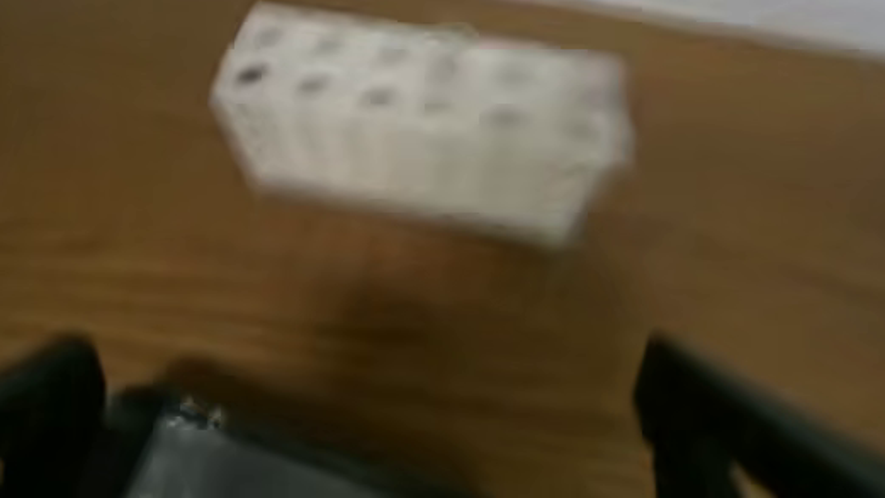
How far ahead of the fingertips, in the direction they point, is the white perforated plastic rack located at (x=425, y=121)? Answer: 6.7 inches
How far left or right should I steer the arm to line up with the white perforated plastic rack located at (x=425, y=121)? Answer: 0.9 inches right
